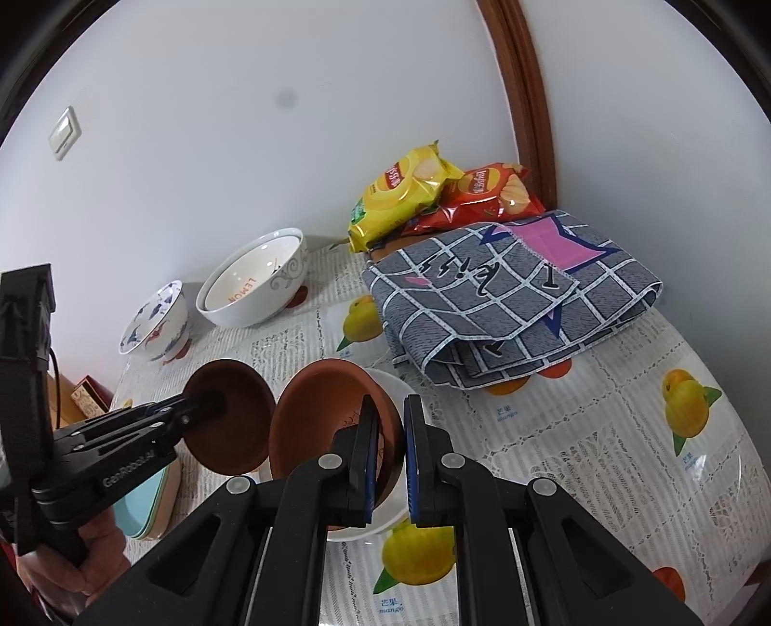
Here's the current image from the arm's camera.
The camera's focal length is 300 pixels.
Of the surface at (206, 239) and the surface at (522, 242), the surface at (522, 242) is lower.
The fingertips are 4 in off the table.
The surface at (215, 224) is 5 in above the table.
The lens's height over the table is 8 in.
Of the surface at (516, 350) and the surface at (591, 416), the surface at (516, 350) is higher.
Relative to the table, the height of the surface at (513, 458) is 0 in.
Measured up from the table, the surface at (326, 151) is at 6 in.
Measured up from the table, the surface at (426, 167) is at 4 in.
